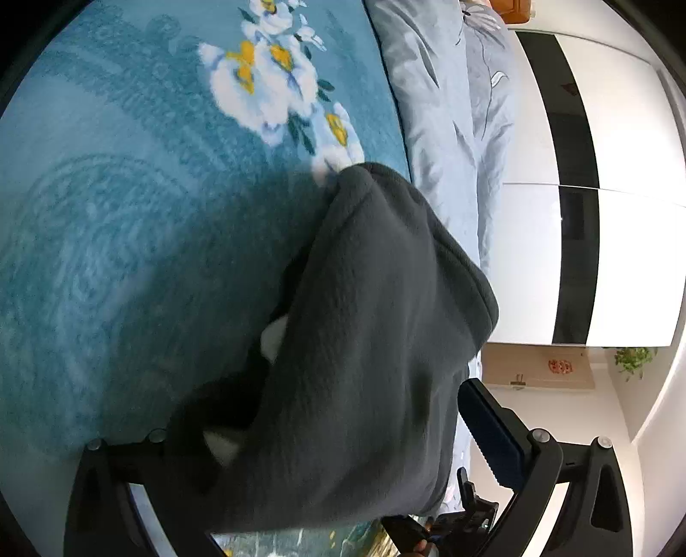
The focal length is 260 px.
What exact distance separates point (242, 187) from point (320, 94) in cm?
10.8

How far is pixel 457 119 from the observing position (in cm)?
38.3

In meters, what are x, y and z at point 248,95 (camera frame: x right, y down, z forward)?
(-0.049, -0.102, 0.096)

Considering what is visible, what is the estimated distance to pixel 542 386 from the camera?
204.3cm

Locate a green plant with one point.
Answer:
(635, 360)

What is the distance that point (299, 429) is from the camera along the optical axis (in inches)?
2.61

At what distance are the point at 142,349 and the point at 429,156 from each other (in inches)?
13.91

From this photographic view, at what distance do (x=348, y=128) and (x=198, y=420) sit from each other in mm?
211

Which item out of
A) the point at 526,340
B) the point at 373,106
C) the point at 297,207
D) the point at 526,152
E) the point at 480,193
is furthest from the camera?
the point at 526,340

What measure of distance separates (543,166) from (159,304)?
1.66 meters

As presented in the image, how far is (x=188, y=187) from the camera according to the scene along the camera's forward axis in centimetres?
7.9

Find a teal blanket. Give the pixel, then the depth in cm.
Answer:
[129, 214], 6.0 cm

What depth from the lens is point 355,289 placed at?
0.09 meters

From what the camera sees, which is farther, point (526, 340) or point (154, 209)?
point (526, 340)

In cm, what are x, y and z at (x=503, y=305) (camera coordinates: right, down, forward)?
(99.9, 4.6, 147.0)

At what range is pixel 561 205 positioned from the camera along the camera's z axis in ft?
3.48

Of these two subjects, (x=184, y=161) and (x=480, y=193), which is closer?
(x=184, y=161)

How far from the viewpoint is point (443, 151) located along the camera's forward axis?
0.32m

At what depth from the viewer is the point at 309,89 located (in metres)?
0.13
